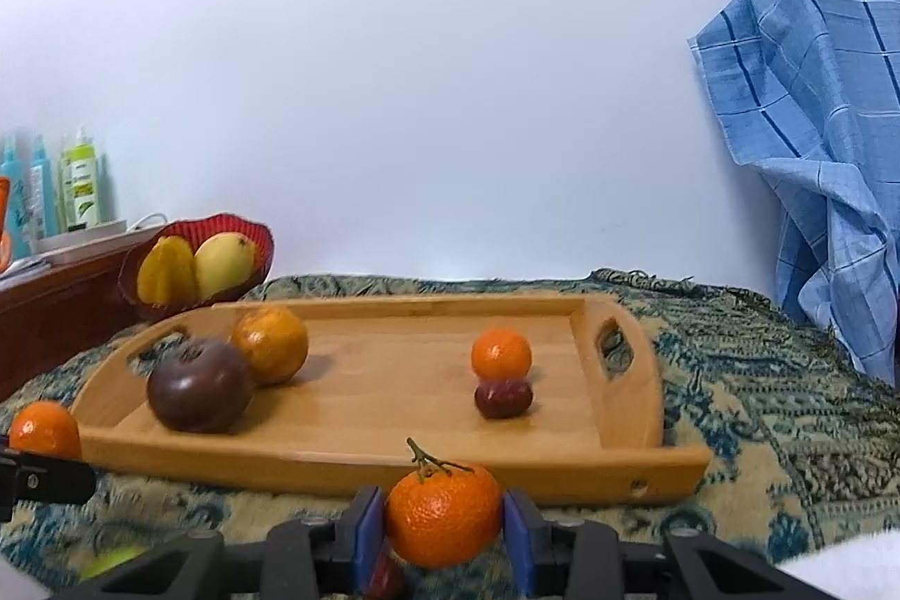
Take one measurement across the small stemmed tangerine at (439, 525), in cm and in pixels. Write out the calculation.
Actual size ~ 3.1 cm
Opposite edges: (424, 568), (461, 463)
Size in the image = sqrt((461 - 424)**2 + (568 - 463)**2) = 111 px
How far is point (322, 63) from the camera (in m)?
0.690
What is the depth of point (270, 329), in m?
0.315
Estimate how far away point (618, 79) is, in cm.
64.3
